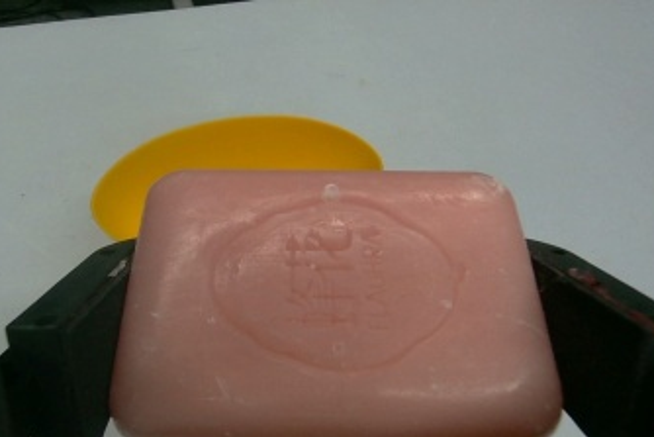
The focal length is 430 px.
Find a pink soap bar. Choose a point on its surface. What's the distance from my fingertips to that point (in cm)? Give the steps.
Where the fingertips would meet: pixel (322, 259), depth ≈ 11.2 cm
Pink soap bar: pixel (333, 328), depth ≈ 7.1 cm
Forward = object depth − fingertip depth = 7.1 − 11.2 = -4.1 cm
Right of the fingertips ≈ -0.2 cm
Down from the fingertips ≈ 0.9 cm
Distance = √(forward² + right² + down²) = √((-4.1)² + (-0.2)² + 0.9²) = 4.2 cm
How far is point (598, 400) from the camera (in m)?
0.069
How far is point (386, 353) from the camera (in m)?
0.069
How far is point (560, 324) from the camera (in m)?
0.075
